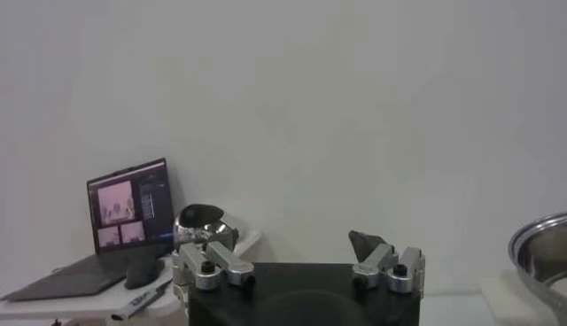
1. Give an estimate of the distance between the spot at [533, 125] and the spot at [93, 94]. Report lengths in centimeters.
121.5
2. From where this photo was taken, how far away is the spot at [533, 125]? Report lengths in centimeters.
54.6
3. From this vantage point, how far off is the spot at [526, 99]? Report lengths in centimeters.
54.6
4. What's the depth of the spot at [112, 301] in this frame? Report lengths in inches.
21.7
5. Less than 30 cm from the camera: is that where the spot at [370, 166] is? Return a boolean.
false
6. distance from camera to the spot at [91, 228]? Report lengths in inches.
41.4
